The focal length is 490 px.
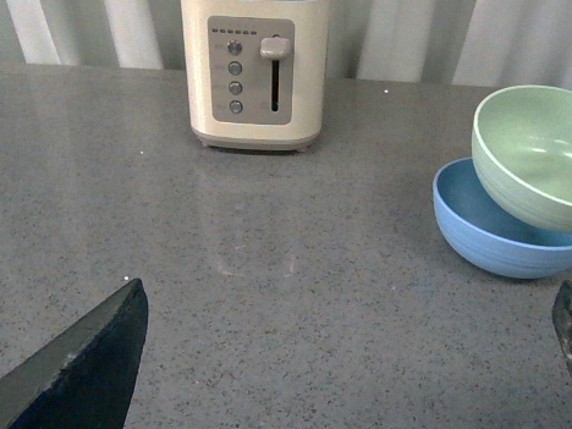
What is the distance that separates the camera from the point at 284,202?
0.476 meters

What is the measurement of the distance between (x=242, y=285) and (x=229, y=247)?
4.8 centimetres

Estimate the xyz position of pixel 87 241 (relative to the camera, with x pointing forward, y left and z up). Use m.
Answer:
(0.420, 0.169, -0.023)

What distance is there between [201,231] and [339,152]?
0.208 metres

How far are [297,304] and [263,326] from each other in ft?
0.107

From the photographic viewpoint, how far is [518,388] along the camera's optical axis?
0.308 m

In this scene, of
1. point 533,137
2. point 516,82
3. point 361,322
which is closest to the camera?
point 361,322

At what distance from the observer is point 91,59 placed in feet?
2.674

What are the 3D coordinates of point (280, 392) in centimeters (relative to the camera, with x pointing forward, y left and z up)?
(30.3, 0.3, -10.9)

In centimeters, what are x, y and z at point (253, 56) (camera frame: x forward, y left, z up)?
(47.4, 3.2, 15.5)

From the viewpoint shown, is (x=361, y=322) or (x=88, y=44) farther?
(x=88, y=44)

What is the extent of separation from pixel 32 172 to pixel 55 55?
0.355m

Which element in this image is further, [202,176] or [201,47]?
[202,176]

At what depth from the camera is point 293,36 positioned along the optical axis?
1.511 ft

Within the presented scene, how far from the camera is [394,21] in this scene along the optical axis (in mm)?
711

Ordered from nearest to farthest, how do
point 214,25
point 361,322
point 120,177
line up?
1. point 361,322
2. point 214,25
3. point 120,177

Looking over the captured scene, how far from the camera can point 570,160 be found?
410 mm

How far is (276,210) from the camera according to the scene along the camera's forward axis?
46.4 cm

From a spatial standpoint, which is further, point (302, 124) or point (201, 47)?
point (302, 124)

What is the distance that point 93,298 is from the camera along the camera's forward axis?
36.5 cm

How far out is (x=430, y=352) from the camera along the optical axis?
0.330 metres

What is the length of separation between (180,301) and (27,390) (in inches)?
11.87

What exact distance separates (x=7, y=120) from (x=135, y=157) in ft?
0.680
